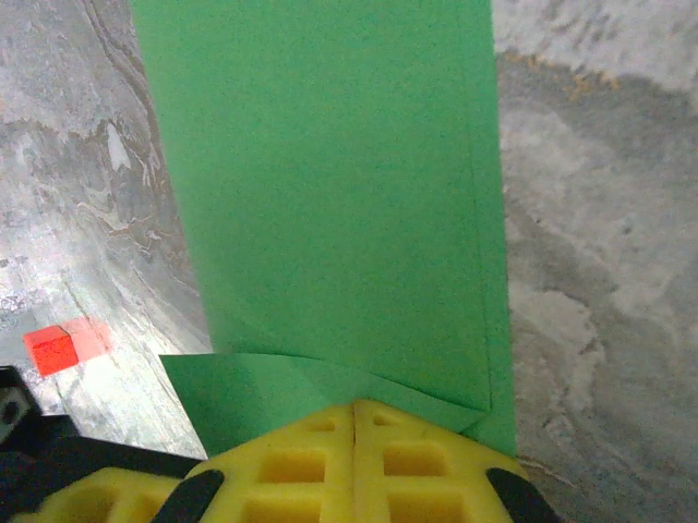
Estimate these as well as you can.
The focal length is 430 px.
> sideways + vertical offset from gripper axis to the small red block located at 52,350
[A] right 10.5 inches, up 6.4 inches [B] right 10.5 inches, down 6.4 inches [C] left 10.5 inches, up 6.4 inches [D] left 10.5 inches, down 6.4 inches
D
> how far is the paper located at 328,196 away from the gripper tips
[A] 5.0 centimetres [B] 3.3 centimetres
A
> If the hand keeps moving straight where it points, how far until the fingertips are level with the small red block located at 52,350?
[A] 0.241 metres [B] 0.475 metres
A
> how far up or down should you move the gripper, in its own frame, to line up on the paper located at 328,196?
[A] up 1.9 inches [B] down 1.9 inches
A
